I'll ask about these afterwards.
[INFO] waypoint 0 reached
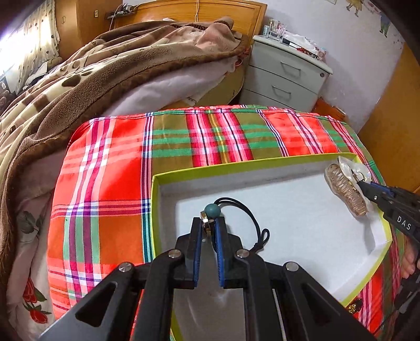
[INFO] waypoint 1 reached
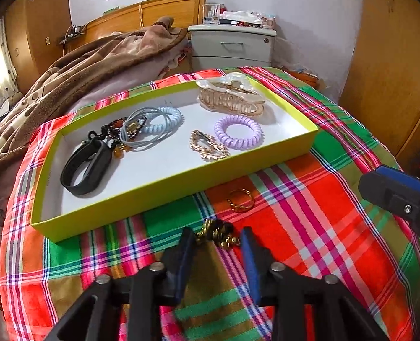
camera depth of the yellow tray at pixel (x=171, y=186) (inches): 4.9
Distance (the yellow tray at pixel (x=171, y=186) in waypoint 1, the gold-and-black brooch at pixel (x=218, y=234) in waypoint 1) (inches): 1.8
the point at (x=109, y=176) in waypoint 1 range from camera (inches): 6.2
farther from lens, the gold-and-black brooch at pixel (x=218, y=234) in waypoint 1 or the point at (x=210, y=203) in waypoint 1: point at (x=210, y=203) in waypoint 1
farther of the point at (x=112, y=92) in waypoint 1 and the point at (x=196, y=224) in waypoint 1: point at (x=112, y=92) in waypoint 1
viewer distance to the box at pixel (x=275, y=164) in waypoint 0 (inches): 5.6
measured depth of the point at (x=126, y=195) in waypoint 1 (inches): 4.4
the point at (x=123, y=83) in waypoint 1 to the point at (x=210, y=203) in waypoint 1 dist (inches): 20.6
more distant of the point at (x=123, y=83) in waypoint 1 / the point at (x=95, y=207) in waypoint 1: point at (x=123, y=83) in waypoint 1
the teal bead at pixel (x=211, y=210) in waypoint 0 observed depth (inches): 4.9
